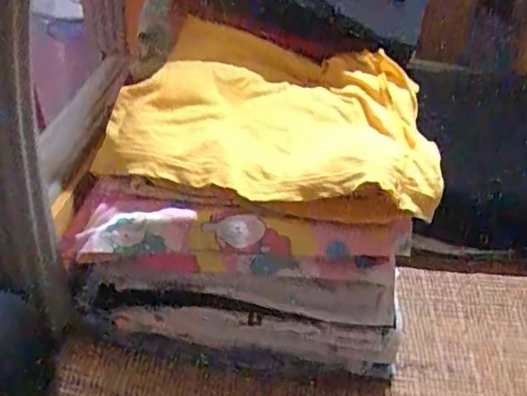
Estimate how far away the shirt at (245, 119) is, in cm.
50.2
